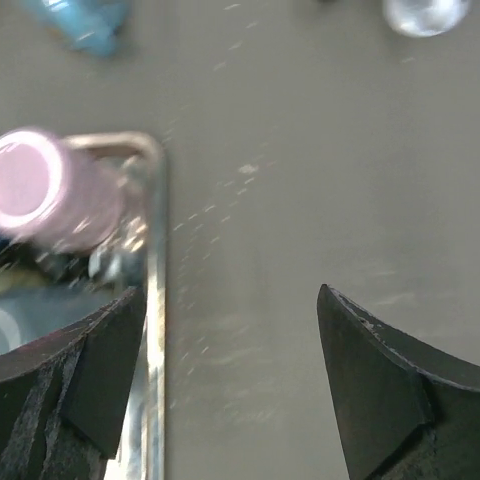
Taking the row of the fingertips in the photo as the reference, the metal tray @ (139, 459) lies below it.
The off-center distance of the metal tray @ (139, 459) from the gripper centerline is 0.084 m left.
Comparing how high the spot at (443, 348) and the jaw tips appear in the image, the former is lower.
